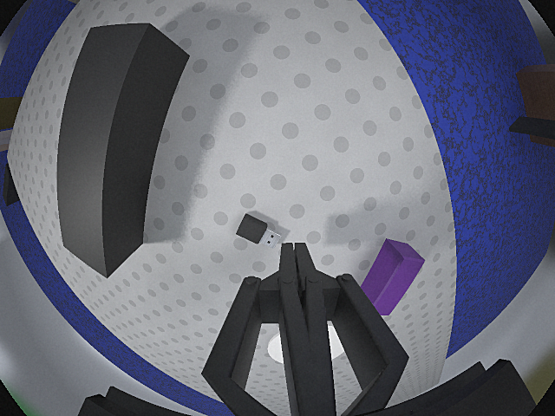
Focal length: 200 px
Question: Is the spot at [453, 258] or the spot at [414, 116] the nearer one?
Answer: The nearer one is the spot at [414, 116].

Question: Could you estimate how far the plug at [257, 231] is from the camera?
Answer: Maybe 138 mm.

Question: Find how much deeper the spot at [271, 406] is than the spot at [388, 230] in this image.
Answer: About 150 mm further away.

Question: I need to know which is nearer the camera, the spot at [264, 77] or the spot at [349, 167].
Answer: The spot at [264, 77], I think.

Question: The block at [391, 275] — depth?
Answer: Maybe 128 mm.

